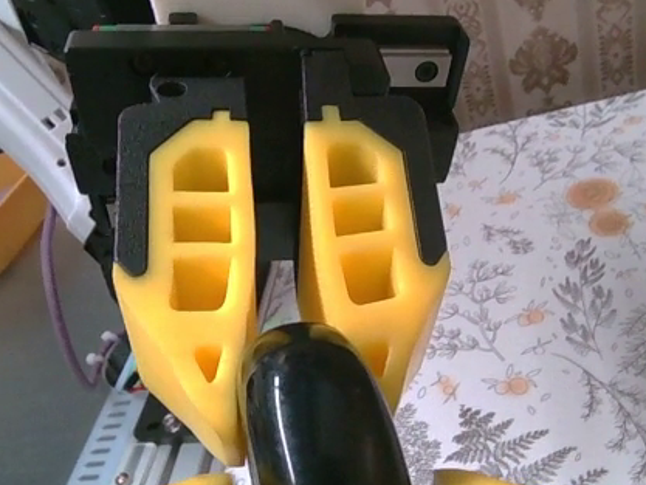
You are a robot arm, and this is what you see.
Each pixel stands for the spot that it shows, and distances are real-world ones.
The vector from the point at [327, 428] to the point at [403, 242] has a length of 0.047 m.
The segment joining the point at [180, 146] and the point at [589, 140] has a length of 0.502 m.
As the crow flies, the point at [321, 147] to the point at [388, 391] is 0.050 m.
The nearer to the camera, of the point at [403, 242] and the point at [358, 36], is the point at [403, 242].
